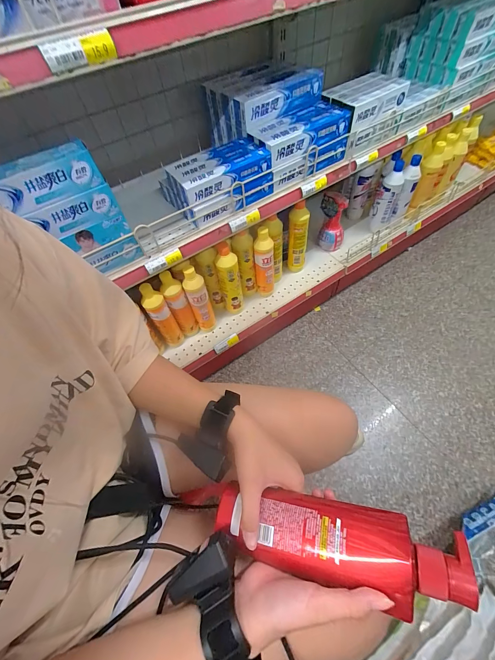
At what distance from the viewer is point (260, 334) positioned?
3.143ft

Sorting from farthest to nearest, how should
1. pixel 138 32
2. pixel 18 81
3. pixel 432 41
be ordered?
pixel 432 41, pixel 138 32, pixel 18 81

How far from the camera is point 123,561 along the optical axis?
31.7 centimetres

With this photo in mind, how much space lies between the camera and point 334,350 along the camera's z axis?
3.239 feet

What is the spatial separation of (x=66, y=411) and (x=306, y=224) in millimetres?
741

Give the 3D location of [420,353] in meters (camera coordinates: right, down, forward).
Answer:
(0.604, 0.080, 0.961)

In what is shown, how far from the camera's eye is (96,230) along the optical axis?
1.614ft

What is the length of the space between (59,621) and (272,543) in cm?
22.8

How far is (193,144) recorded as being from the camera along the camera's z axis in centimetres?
79.4

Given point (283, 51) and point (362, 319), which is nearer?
point (283, 51)

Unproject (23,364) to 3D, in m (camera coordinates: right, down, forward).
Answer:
(-0.191, 0.029, 0.236)

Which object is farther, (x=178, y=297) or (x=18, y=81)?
(x=178, y=297)

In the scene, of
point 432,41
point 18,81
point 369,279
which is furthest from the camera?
point 369,279

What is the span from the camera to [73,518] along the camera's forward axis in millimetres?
278

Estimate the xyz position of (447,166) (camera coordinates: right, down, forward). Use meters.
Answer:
(0.701, -0.572, 0.965)

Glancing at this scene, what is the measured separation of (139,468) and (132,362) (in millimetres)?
140

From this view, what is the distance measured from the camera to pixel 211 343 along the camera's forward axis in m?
0.820

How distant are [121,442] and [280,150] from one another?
0.632m

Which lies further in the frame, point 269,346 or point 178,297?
point 269,346

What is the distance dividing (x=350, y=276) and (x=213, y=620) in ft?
3.244

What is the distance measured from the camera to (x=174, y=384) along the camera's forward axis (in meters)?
0.360

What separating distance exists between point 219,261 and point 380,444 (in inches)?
27.51

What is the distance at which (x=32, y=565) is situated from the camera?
0.706 ft
